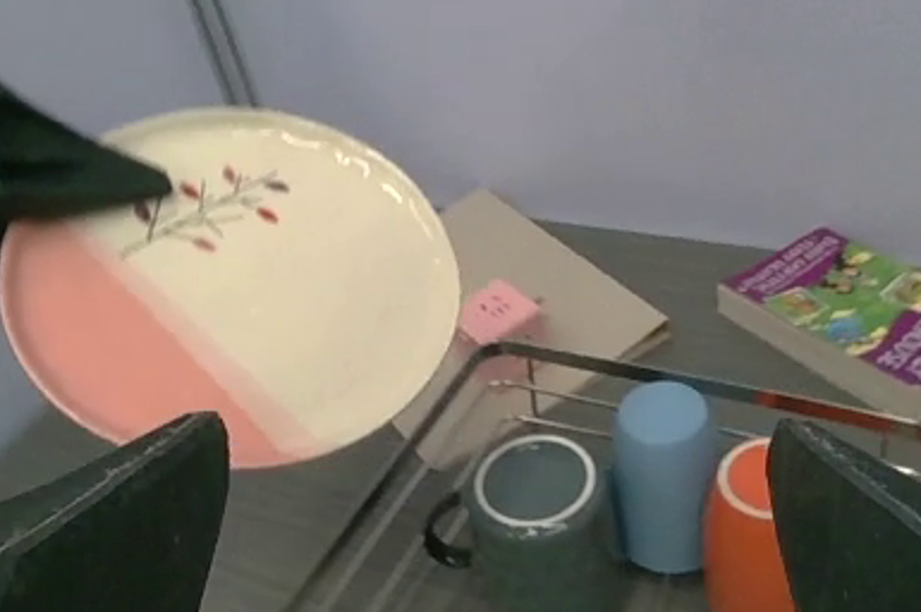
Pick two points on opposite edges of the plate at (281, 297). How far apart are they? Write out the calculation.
Real size ≈ 20.3 cm
Opposite edges: (6, 238), (454, 330)
Apparent size = √((454 - 6)² + (330 - 238)²) = 457 px
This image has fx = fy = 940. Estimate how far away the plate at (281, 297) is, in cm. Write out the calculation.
Depth = focal length · real size / apparent size = 940 · 20.3 / 457 = 41.8 cm
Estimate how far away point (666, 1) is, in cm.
77.2
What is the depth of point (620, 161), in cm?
89.2
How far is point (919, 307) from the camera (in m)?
0.729
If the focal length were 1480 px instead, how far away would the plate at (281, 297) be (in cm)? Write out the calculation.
Depth = focal length · real size / apparent size = 1480 · 20.3 / 457 = 65.7 cm
